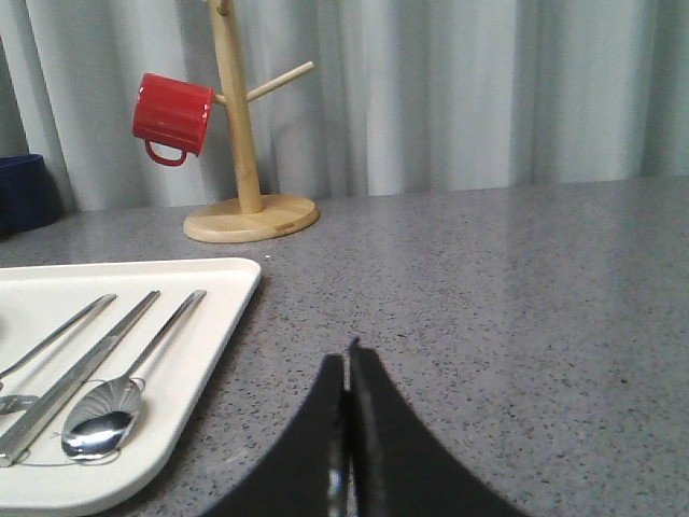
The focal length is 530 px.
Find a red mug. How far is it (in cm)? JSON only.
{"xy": [173, 108], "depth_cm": 50.9}
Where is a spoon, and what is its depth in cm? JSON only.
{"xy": [101, 420], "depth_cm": 26.9}
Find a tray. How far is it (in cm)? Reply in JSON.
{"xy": [39, 296], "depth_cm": 44.1}
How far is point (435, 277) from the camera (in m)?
0.423
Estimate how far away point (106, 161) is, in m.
0.692
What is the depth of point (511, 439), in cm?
24.7
